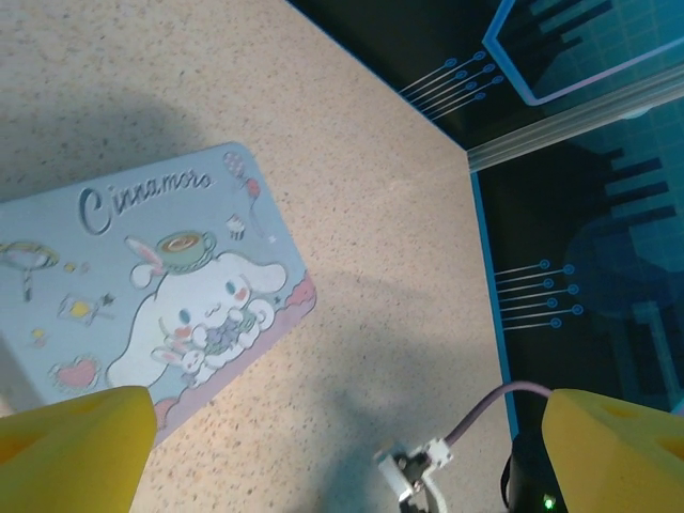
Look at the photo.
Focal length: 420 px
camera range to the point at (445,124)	31.4 inches
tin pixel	(150,289)
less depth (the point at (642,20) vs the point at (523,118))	The point at (642,20)
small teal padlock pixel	Can't see any small teal padlock
